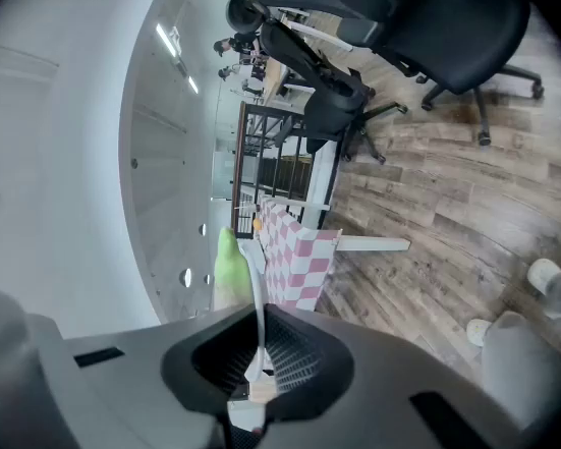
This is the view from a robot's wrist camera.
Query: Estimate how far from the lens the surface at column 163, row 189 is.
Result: About 327 cm
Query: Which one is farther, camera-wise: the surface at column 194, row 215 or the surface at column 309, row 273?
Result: The surface at column 194, row 215
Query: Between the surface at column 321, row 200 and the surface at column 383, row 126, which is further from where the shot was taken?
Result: The surface at column 321, row 200
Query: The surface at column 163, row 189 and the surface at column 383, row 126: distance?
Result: About 443 cm
